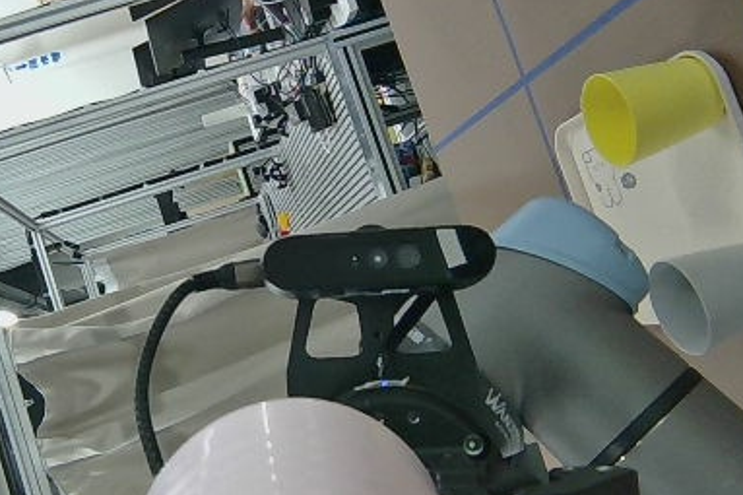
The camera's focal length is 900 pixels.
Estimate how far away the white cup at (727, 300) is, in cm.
65.7
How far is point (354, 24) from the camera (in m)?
2.092
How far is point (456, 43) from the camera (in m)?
1.190
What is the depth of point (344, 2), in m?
2.089
